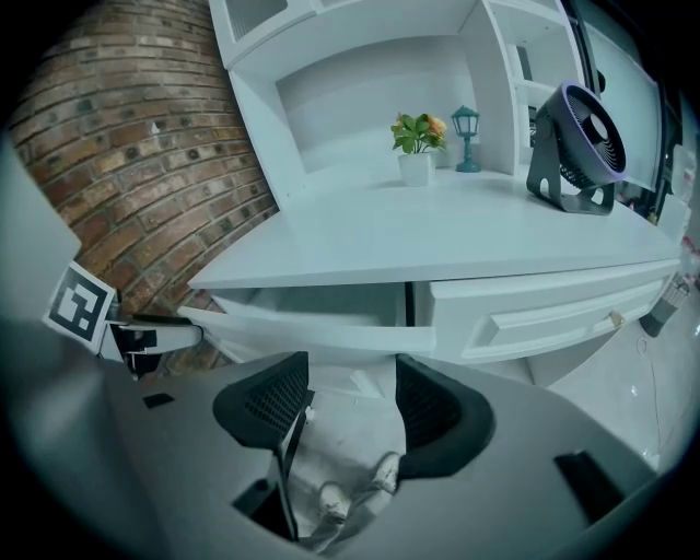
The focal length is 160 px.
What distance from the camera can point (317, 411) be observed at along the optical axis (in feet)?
2.041

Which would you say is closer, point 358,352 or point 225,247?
point 358,352

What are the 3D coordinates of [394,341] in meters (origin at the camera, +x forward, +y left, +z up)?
(0.096, -0.026, -0.041)

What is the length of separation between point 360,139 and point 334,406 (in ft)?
3.764

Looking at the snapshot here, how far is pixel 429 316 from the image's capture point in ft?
0.441

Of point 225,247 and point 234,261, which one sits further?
point 225,247

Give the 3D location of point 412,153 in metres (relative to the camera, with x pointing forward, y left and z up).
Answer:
(0.270, -0.120, 0.236)

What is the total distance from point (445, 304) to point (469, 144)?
20.37 inches

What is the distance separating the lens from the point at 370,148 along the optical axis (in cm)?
57.9

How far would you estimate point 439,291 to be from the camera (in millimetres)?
117

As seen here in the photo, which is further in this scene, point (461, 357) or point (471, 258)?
point (461, 357)

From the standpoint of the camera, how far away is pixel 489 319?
126 millimetres

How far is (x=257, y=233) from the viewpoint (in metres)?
0.340

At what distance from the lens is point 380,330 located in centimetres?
10.1

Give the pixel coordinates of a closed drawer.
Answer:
[547,312]

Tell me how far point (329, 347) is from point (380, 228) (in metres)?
0.138

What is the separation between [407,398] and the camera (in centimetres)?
7.2

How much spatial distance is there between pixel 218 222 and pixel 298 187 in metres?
0.318
